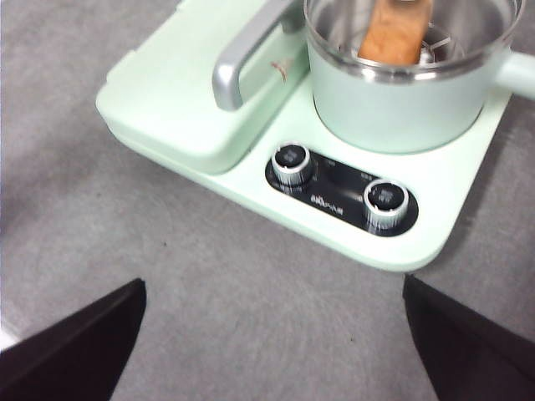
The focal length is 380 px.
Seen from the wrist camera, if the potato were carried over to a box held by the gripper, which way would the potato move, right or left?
left

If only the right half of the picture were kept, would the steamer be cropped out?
no

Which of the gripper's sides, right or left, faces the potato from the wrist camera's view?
right

